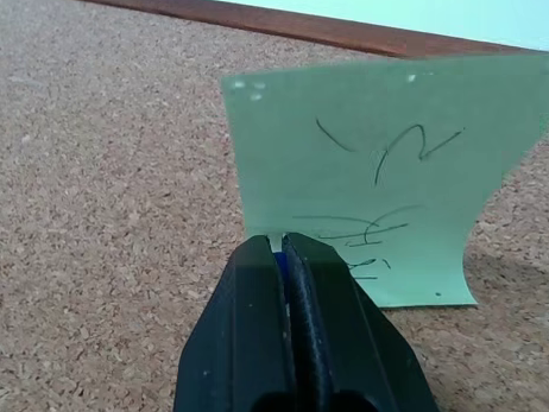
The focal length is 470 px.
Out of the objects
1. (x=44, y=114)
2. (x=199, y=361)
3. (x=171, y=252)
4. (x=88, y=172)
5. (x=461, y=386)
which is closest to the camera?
(x=199, y=361)

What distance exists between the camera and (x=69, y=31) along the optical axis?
8.31 inches

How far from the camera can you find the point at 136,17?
21.7cm

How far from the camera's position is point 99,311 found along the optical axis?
0.108 metres

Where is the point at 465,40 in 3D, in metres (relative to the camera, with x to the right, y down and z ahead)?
(0.071, -0.062, 0.182)

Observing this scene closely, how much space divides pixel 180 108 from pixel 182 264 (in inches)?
2.70

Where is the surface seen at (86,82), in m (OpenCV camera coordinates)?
(-0.075, -0.049, 0.179)

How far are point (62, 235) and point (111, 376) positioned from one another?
46 millimetres

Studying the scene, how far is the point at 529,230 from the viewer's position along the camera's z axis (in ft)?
0.397

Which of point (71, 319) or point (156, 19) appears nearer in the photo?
point (71, 319)

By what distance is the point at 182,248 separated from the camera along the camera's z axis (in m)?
0.120

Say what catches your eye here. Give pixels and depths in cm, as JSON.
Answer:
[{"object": "green note", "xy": [397, 178], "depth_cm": 9.4}]

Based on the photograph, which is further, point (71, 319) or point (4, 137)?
point (4, 137)

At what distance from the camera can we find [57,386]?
95 mm

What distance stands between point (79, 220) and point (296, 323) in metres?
0.079

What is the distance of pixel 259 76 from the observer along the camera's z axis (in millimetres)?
77

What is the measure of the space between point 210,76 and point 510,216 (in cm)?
11.2

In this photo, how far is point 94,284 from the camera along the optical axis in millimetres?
113
